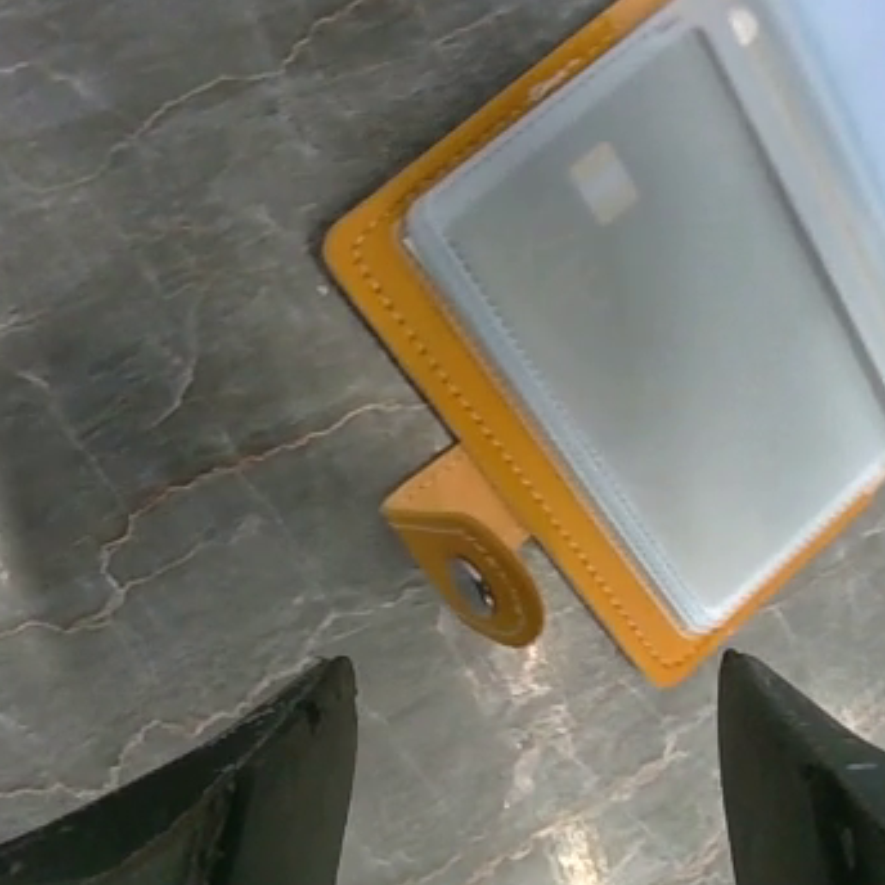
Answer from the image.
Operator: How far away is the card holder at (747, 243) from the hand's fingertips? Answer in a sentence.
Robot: It's 8.5 cm.
